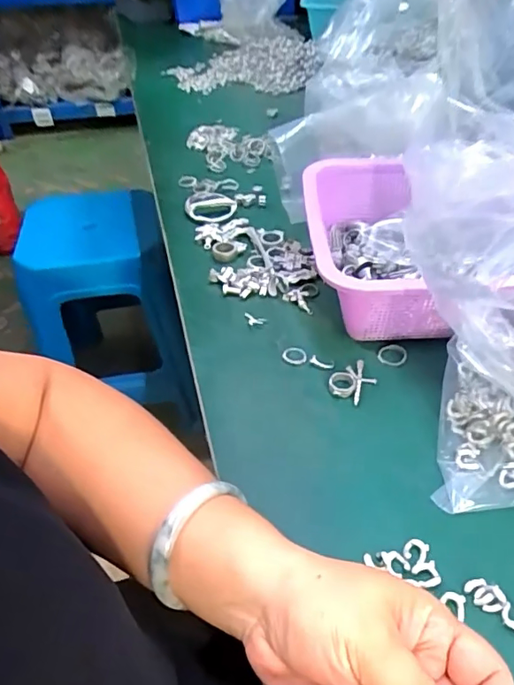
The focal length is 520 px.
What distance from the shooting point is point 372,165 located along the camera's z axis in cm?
53.3

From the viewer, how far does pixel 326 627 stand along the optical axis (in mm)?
190

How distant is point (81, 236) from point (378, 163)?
2.445ft

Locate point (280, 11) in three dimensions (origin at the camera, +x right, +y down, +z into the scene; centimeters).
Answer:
(5.4, -66.4, 115.2)

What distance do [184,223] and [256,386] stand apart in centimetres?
26.5

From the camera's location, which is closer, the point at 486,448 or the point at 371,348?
the point at 486,448

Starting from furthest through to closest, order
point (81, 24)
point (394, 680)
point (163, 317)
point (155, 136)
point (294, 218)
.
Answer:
point (81, 24)
point (163, 317)
point (155, 136)
point (294, 218)
point (394, 680)

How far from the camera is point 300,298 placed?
0.497 meters

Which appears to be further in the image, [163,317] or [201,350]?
[163,317]

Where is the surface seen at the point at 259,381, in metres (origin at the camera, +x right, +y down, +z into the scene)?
(0.003, 0.034, 0.423)

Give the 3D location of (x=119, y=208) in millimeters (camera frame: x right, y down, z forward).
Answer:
(-277, -267, 1143)

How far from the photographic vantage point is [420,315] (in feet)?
1.417

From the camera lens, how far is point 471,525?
31.1 cm

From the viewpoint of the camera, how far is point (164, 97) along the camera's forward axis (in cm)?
93.8

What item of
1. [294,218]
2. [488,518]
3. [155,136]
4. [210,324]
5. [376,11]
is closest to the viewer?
[488,518]

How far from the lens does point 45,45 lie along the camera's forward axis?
238.1cm

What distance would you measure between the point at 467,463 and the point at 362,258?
226 mm

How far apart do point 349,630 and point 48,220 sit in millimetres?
1115

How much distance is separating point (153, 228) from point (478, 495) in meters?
0.833

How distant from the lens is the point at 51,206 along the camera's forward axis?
3.824 ft

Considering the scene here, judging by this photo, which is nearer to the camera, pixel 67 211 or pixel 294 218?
pixel 294 218

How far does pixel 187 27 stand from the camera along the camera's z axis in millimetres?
1183

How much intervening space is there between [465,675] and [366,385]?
247 mm
